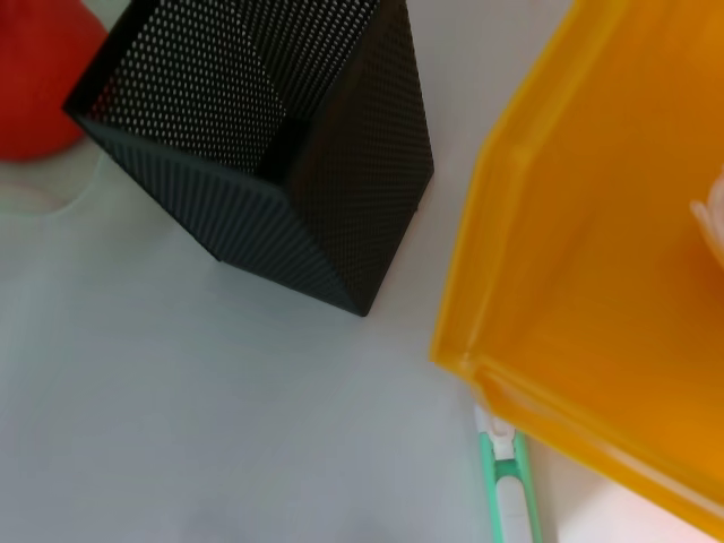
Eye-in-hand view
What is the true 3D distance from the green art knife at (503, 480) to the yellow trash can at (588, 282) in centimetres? 8.1
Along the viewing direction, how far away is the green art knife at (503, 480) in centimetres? 22.3
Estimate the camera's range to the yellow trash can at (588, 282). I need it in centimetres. 25.6
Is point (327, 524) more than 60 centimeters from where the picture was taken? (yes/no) no
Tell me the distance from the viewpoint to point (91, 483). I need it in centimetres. 26.1
